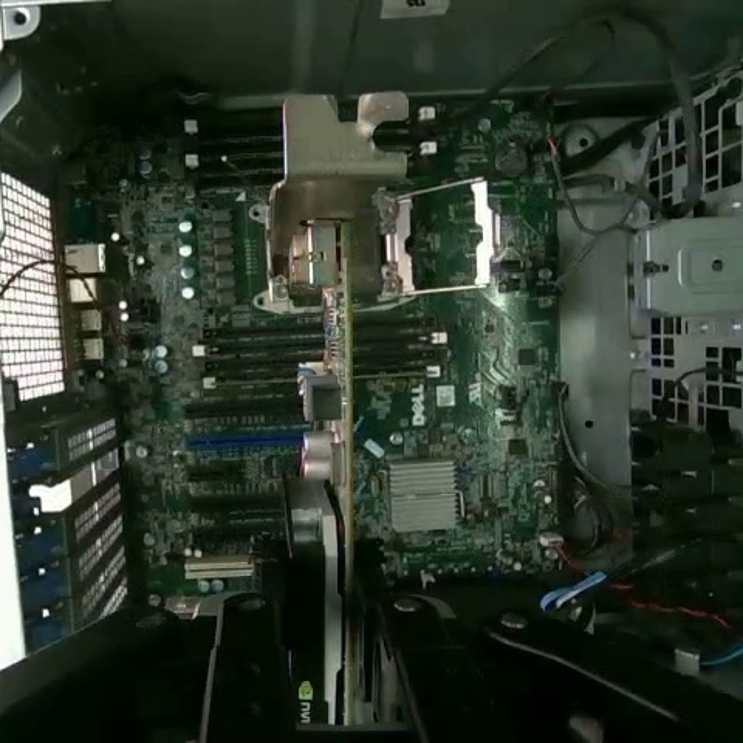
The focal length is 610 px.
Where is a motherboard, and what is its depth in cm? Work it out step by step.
Pixel: (451, 362)
Edge pixels: (103, 368), (555, 333)
Size in the image = √((555 − 103)² + (368 − 333)²) = 453 px
Actual size ≈ 29.0 cm
Depth = focal length × actual size / size in the image = 610 × 29.0 / 453 = 39.1 cm
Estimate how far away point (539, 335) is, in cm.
38.9
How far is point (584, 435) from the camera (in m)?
0.408
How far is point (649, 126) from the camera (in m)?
0.386
